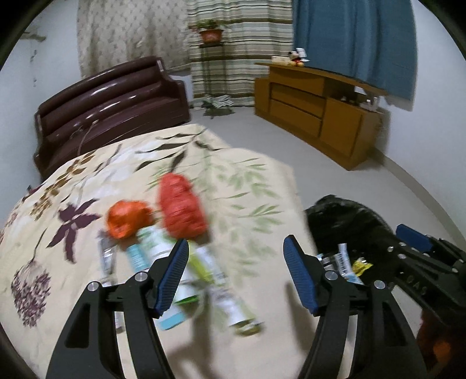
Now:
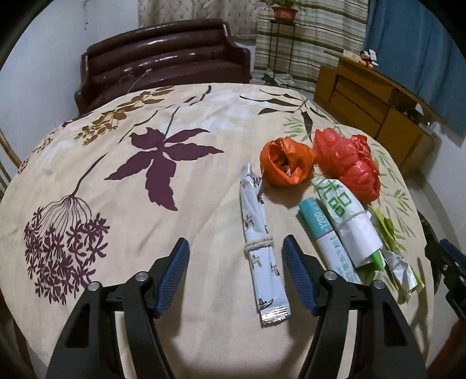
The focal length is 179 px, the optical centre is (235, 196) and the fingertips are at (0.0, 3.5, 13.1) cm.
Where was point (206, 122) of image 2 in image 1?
[98, 192]
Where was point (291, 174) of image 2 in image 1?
[120, 230]
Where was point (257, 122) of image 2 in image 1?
[129, 181]
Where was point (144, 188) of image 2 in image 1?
[63, 251]
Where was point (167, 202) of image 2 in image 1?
[73, 258]
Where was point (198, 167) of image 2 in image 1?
[87, 232]
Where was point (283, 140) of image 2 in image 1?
[114, 206]
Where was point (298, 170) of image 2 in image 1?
[123, 226]
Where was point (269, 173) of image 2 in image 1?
[110, 232]
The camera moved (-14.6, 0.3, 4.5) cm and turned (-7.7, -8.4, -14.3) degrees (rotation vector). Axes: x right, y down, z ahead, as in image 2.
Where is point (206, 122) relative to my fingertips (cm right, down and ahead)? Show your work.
In image 1: (98, 192)
Lens distortion: too large to triangulate
Depth by eye ≈ 22.0 cm
Right of the camera ≈ -3.8 cm
Down from the camera ≈ -9.6 cm
Offset = (right, down, depth) - fingertips = (-3.8, -9.6, 22.0) - (0.0, 3.5, 13.1) = (-3.8, -13.1, 8.9) cm
Is that point where the fingertips would close? no
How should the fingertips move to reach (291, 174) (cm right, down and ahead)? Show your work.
In image 1: (120, 230)
Lens distortion: too large to triangulate
Depth by eye ≈ 13.7 cm
Right of the camera = (x - centre x) * depth / focal length = (291 - 235) * 13.7 / 179 = 4.3 cm
Down from the camera = (y - centre y) * depth / focal length = (174 - 196) * 13.7 / 179 = -1.7 cm
Offset = (right, down, depth) - fingertips = (4.3, -1.7, 13.7) - (0.0, 3.5, 13.1) = (4.3, -5.2, 0.6) cm
Is that point where the fingertips would close? no
